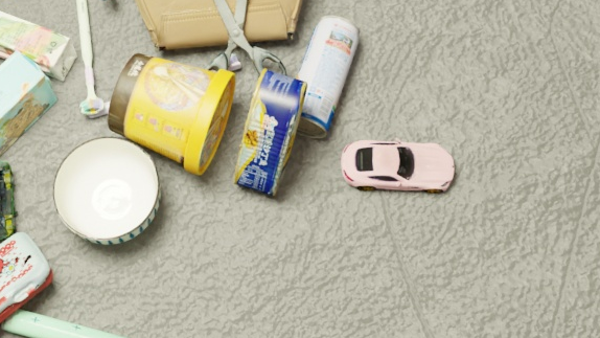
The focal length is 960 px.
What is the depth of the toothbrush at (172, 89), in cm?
112.5
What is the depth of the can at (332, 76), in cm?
109.1
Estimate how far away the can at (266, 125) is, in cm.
102.7
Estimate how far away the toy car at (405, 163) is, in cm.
105.0
